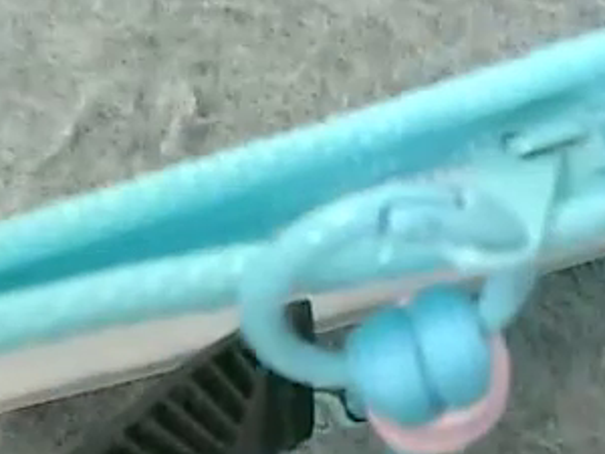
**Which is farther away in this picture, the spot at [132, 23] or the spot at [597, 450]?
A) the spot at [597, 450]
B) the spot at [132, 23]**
B)

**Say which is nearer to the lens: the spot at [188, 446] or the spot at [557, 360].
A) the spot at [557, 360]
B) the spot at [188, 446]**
B)

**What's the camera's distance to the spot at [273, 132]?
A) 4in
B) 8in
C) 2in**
B)

